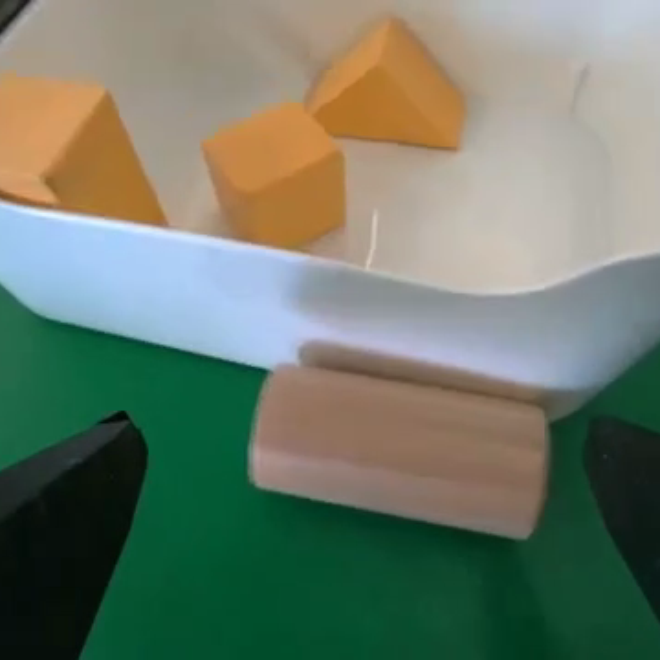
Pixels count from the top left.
Q1. Approach-axis distance from fingertips to the orange block at (39,149), please.
A1. 3.1 centimeters.

Q2. In this image, how far are the gripper's fingertips from the yellow cube at (270,156)?
A2. 8.4 centimeters.

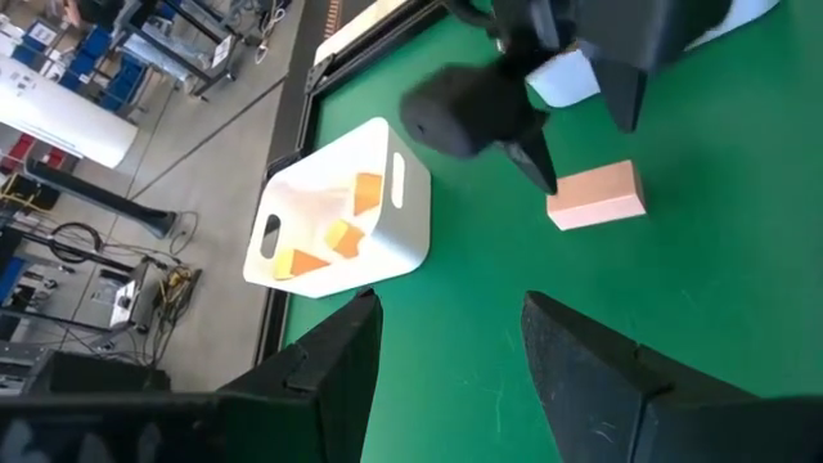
Q3. Approach-axis distance from fingertips to the pale tan block at (598,198), please.
A3. 18.4 centimeters.

Q4. In this image, how far are the gripper's fingertips from the orange-yellow block at (343,236)?
A4. 36.8 centimeters.

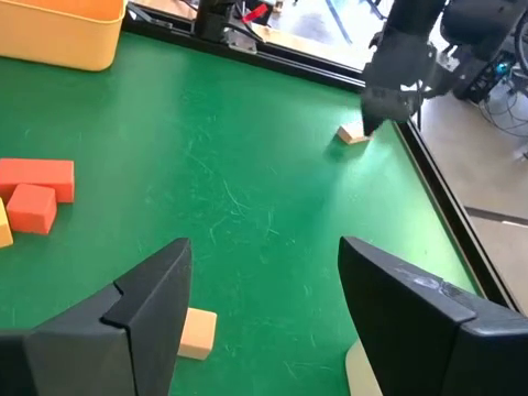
Q5. Approach-axis distance from fingertips to the orange block at (50,174), please.
A5. 20.8 centimeters.

Q6. In this image, how far are the gripper's fingertips from the tan block at (201,319)?
A6. 18.7 centimeters.

